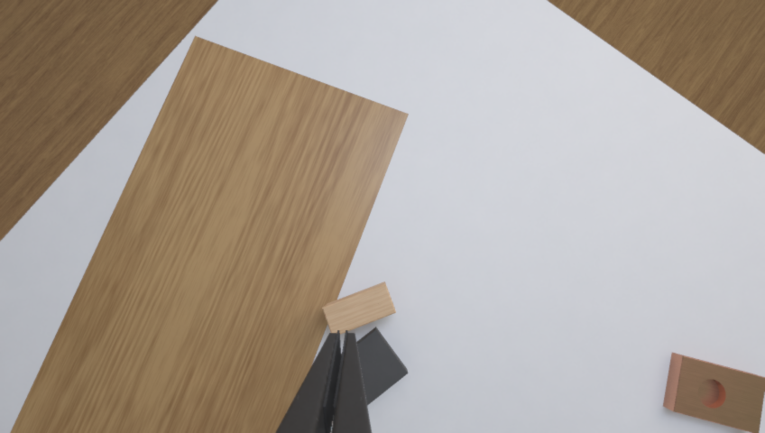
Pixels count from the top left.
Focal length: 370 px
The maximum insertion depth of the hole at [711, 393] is 0.6 centimetres.
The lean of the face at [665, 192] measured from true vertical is 90°.
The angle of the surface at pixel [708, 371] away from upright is 90°.
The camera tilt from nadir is 6°.
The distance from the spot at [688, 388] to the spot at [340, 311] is 27.9 centimetres.
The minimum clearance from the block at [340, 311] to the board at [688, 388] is 22.9 centimetres.
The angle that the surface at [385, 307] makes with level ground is 0°.
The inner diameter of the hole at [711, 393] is 2.2 centimetres.
